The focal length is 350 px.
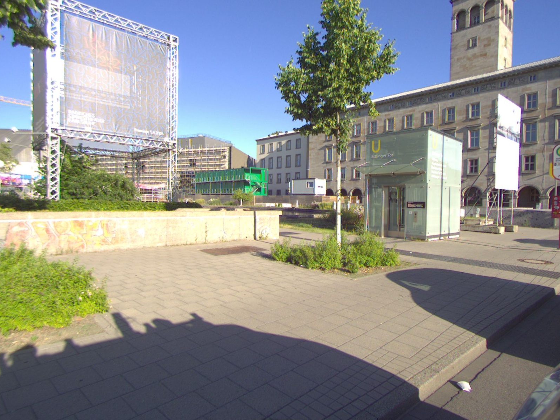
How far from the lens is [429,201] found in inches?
522

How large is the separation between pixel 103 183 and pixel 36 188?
3230 mm

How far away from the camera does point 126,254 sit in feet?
25.7

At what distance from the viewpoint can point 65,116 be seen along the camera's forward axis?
13.4 metres

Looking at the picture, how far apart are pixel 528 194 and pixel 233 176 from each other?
54723mm

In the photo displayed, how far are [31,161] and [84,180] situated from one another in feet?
16.1

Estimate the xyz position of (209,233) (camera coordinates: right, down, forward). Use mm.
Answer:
(-2092, 682, 10337)

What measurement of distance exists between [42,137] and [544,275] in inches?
692

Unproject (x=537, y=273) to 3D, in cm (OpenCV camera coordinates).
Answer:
(537, 128, 731)

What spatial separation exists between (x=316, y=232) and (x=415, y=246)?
4.72 meters

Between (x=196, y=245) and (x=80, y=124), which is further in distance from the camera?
(x=80, y=124)

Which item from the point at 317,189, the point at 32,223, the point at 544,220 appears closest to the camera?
the point at 32,223

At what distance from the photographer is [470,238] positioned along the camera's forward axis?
14084 mm

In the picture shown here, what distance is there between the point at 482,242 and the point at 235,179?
6745cm

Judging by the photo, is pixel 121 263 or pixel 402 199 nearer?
pixel 121 263

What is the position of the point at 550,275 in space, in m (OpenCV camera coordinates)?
(5.59, 1.30, 7.27)

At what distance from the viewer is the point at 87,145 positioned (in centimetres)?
1863

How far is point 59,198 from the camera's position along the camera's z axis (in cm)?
1475

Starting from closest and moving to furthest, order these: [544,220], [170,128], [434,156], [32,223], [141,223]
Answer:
[32,223], [141,223], [434,156], [170,128], [544,220]

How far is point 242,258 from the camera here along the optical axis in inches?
308

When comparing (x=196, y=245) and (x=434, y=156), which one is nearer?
(x=196, y=245)

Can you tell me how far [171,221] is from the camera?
375 inches

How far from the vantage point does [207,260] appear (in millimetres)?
7486
